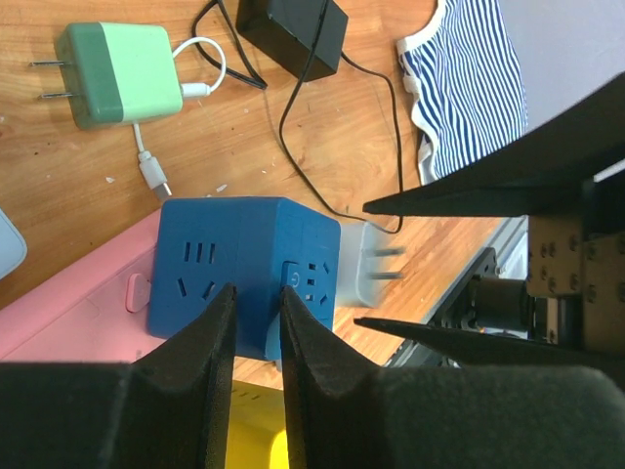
From the fingertips, the distance to the plug at (x=116, y=63) comes to 113 mm.
The forward offset of the black adapter from the gripper's fingertips along the approach axis is 173 mm.
To line the gripper up with the black adapter, it needs to move 8 mm to the right.
